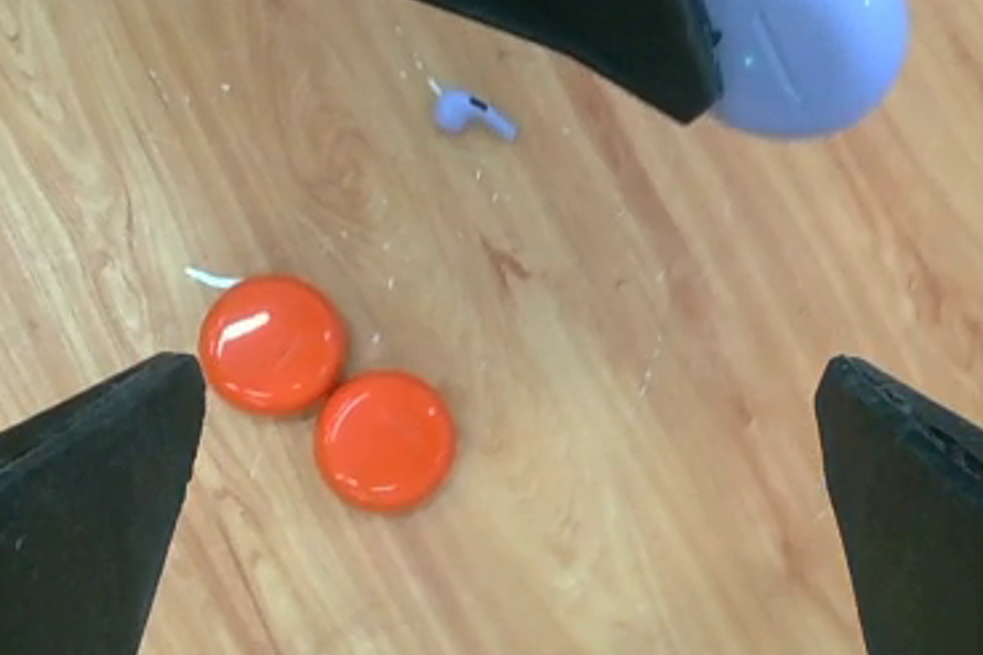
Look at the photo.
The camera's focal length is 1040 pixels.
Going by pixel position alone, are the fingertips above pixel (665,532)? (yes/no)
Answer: Yes.
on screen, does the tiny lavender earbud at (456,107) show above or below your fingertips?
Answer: Above.
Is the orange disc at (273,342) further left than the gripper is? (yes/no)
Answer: Yes.
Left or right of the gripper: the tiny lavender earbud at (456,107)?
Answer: left
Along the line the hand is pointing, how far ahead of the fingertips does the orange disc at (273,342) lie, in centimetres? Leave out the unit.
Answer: 12.2
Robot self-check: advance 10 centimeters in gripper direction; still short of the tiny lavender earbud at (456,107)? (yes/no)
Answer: Yes.
